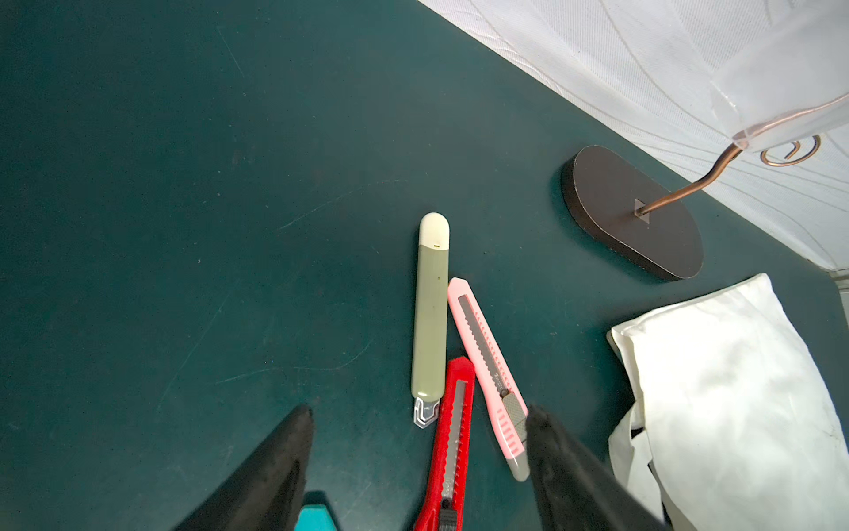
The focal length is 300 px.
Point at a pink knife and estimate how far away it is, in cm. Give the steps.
Pixel: (487, 368)
Endpoints: (479, 383), (510, 372)
Size in the image = sqrt((510 - 479)^2 + (383 - 372)^2) = 33 px
True size: about 2.9 cm
Distance = focal length * true size / size in the image = 300 * 2.9 / 33 = 26.4 cm
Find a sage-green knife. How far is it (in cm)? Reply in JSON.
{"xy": [430, 317], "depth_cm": 24.3}
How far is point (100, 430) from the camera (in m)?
0.17
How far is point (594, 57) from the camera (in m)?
0.38
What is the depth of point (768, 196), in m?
0.48
